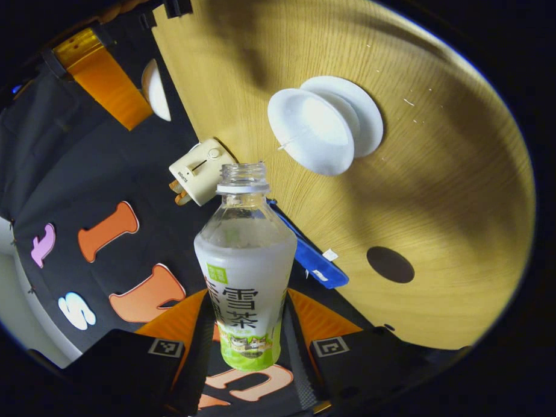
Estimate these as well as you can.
depth margin pixel (153,290) over pixel (224,88) ... 15 centimetres
pixel (191,250) distance from lens ... 50 centimetres
estimated depth of pixel (162,304) ... 41 centimetres
pixel (306,217) observed depth ... 45 centimetres
pixel (299,214) z distance from camera ... 47 centimetres
pixel (209,275) depth ... 9 centimetres
